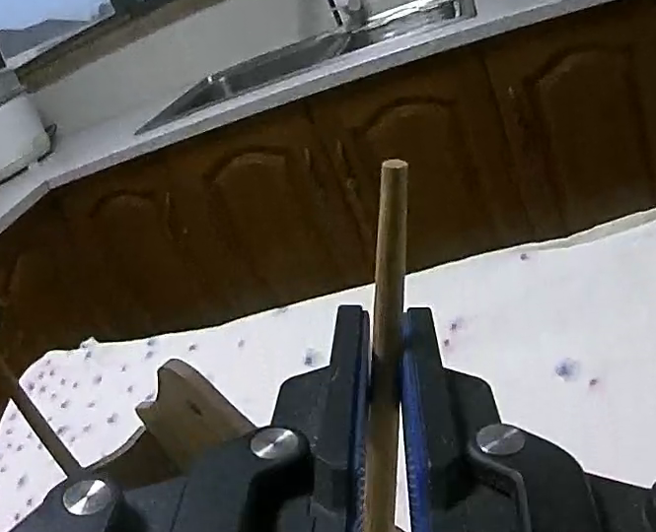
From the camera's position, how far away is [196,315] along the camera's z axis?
151.1cm

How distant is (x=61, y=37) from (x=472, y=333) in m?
2.043

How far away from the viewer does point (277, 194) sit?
1.283 metres

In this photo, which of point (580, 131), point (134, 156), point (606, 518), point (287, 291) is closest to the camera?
point (606, 518)

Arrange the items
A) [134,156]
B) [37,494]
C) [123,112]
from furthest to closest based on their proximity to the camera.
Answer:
[123,112], [134,156], [37,494]

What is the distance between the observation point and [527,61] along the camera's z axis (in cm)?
104.1

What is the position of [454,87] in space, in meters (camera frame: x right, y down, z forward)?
(0.237, -0.334, 1.094)

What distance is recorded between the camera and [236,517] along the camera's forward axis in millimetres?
72

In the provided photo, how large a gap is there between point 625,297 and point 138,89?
5.768 ft

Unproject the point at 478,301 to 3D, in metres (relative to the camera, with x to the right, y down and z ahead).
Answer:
(0.108, 0.027, 0.430)

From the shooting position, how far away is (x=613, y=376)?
32.7 cm

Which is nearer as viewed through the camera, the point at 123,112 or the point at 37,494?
the point at 37,494

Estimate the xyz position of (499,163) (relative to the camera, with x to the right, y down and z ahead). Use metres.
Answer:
(0.339, -0.199, 1.159)

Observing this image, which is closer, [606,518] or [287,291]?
[606,518]

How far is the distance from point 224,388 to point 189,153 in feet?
2.927

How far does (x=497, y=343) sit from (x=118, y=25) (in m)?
1.784

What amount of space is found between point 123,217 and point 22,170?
522 mm

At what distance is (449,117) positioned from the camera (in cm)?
112.8

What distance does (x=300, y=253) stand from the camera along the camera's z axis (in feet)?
4.433

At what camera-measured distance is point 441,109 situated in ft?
3.682

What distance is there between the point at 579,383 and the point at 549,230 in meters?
0.950

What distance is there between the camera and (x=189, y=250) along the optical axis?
4.615 ft

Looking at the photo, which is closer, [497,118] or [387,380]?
[387,380]
